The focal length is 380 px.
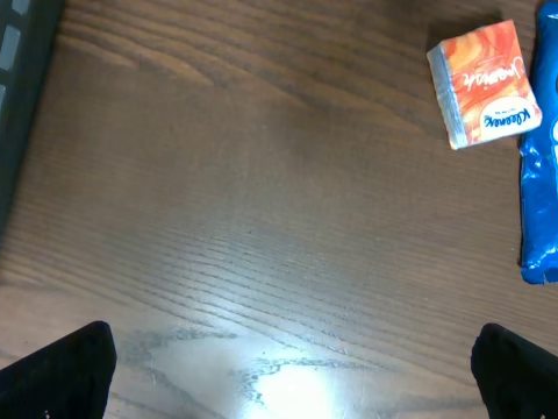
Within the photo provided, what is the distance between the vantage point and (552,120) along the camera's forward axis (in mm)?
245

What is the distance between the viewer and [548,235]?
257 millimetres

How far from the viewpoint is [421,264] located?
284 mm

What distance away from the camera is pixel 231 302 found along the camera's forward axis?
0.296 m

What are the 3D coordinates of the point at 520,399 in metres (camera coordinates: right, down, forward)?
(0.050, 0.039, 0.075)

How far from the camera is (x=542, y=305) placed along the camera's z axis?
278 mm

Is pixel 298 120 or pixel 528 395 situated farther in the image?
pixel 298 120

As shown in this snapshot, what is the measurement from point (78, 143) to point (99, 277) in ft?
0.348

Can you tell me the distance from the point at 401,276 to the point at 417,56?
0.540ft

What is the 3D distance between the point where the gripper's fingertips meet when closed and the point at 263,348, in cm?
21.5

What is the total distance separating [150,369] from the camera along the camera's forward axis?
0.304 meters

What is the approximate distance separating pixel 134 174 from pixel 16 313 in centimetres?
15.1

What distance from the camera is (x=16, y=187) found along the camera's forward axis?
0.304 meters

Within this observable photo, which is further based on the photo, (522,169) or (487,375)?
(522,169)

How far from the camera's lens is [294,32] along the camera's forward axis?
0.280 m

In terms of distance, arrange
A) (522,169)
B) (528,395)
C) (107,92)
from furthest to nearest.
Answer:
(107,92) > (522,169) > (528,395)

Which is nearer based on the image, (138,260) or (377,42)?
(377,42)

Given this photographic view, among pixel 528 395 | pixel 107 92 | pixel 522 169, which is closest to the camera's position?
pixel 528 395

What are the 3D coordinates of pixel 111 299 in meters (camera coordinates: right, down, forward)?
(-0.134, 0.072, 0.303)

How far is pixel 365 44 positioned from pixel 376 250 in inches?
6.06

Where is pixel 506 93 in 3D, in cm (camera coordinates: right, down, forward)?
(14.9, -7.6, 24.1)

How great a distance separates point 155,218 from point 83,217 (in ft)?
0.191

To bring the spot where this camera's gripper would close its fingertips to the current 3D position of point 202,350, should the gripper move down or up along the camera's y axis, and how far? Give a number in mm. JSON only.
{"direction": "down", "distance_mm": 78}

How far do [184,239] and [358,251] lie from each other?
13.5 cm

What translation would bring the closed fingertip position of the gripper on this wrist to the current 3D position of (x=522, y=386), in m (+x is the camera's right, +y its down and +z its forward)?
(0.046, 0.001, -0.022)

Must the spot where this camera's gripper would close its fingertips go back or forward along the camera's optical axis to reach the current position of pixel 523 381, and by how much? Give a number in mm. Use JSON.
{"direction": "back", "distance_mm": 23}

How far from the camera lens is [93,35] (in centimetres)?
29.1
